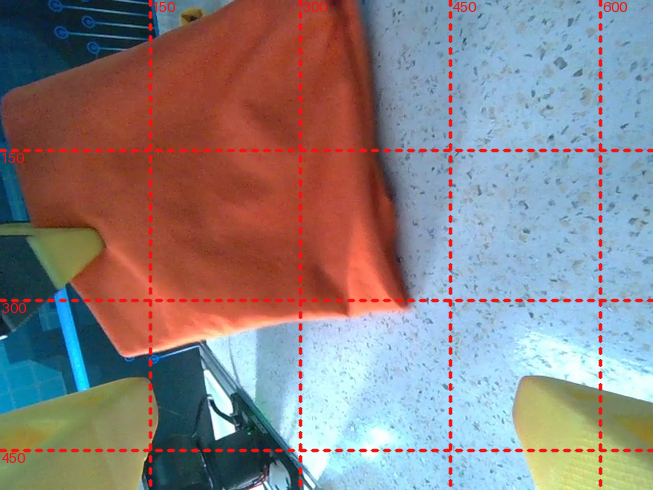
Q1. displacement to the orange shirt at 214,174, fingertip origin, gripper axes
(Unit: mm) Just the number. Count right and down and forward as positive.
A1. -70, -6, 167

